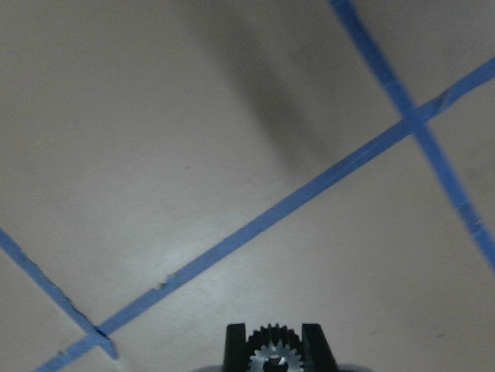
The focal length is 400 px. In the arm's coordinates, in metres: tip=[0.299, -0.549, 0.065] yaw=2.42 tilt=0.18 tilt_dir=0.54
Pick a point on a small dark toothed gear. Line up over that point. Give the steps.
Small dark toothed gear: at (275, 366)
Spot straight below the gripper: (273, 349)
Error right in the picture ≈ 0.000 m
Error up in the picture ≈ 0.006 m (measured parallel to the ground, though from here the point appears below the landing spot)
Picture right, in the arm's axes = (cos(yaw), sin(yaw)) = (cos(2.42), sin(2.42)) = (-0.751, 0.661)
Picture up, in the arm's axes = (-sin(yaw), cos(yaw)) = (-0.661, -0.751)
Move = error right × picture right + error up × picture up = 0.000 × (-0.751, 0.661) + 0.006 × (-0.661, -0.751) = (-0.004, -0.005) m
Target = tip + move = (0.299, -0.549) + (-0.004, -0.005) = (0.295, -0.554) m
Length of the move = √((-0.004)² + (-0.005)²) = 0.006 m
Lined up to begin with (within 0.02 m)? 0.006 < 0.02, so yes
